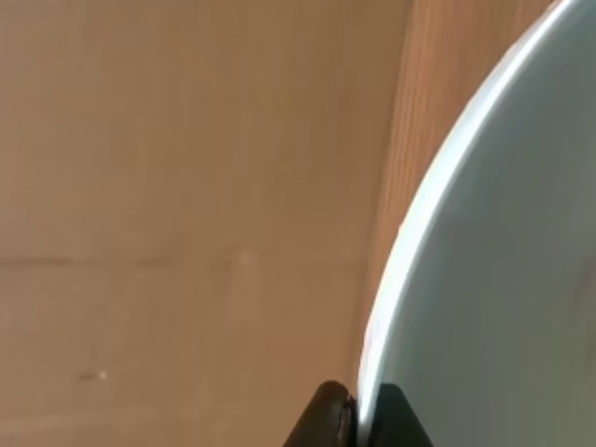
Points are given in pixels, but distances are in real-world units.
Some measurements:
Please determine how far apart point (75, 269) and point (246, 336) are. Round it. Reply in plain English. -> Measured point to point, point (75, 269) and point (246, 336) are 6 in apart.
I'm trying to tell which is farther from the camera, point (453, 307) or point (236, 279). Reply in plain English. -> Of the pair point (453, 307) and point (236, 279), the one farther out is point (236, 279).
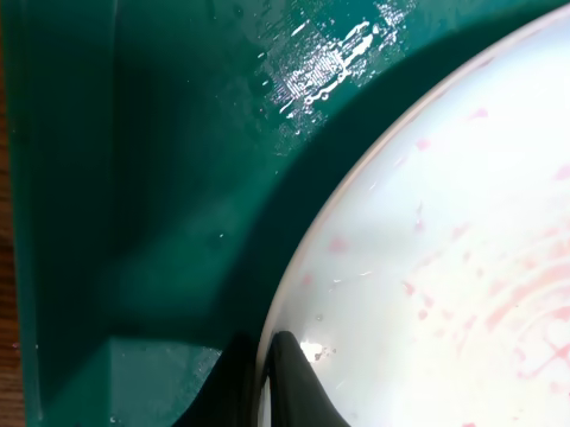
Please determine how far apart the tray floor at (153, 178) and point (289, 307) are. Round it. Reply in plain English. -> Measured point to point, the tray floor at (153, 178) and point (289, 307) are 2 in apart.
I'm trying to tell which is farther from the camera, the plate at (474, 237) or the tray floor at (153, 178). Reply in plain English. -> Of the pair the plate at (474, 237) and the tray floor at (153, 178), the one farther out is the plate.
